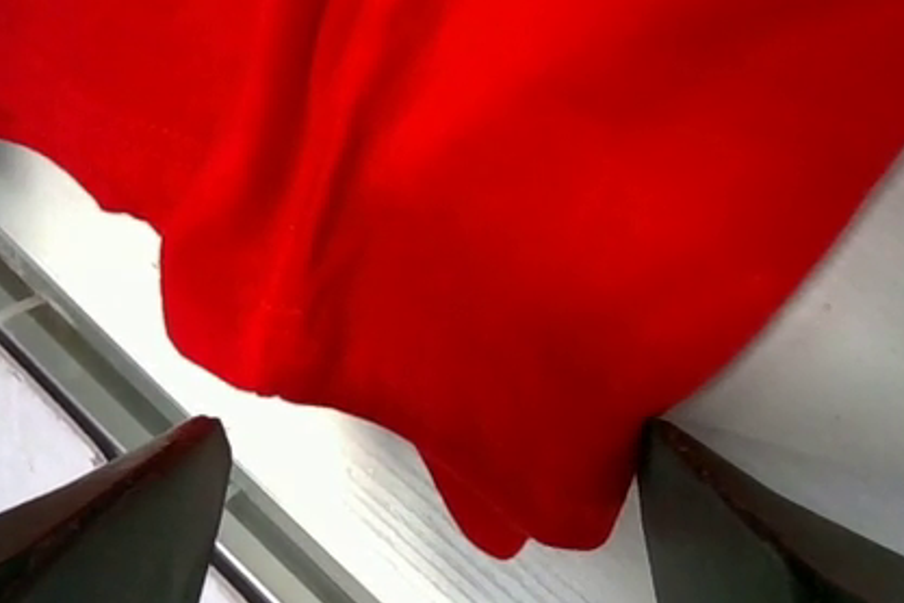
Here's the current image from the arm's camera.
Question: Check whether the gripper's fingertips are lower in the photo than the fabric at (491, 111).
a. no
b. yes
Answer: b

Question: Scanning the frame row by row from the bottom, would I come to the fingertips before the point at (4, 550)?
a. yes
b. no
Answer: b

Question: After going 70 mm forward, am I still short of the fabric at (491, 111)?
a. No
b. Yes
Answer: a

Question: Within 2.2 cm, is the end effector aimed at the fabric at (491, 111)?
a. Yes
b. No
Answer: b

